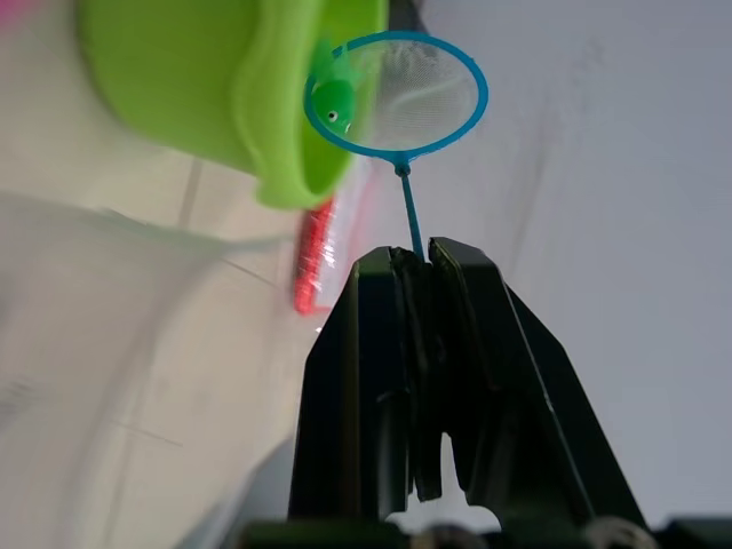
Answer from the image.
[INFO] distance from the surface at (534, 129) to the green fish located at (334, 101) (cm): 56.9
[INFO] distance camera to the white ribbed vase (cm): No white ribbed vase in this image.
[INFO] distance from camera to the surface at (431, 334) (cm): 6.7
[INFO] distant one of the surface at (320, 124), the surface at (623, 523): surface at (320, 124)
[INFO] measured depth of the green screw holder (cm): Green screw holder not visible.
